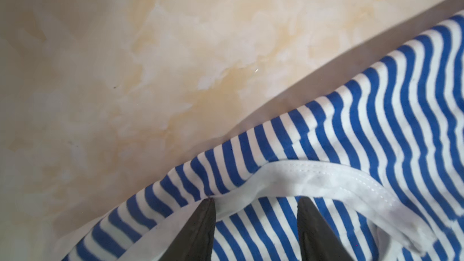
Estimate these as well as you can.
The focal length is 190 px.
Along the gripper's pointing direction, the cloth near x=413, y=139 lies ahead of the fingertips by 2.1 cm.
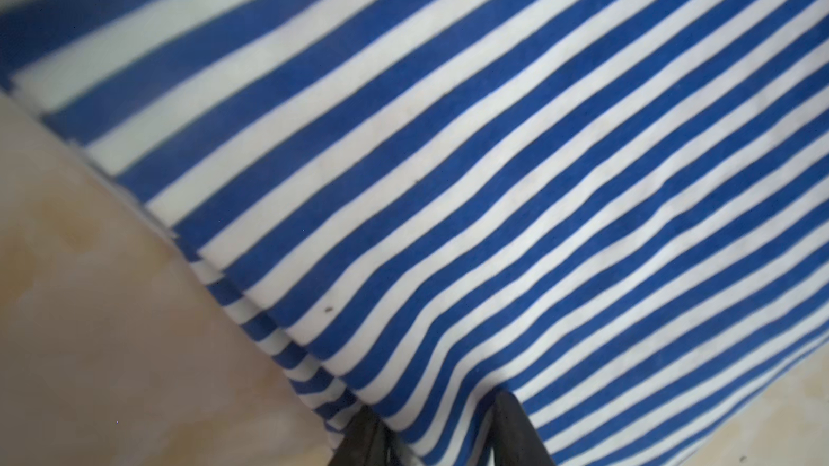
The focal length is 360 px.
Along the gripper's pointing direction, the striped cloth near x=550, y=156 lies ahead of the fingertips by 1.4 cm.
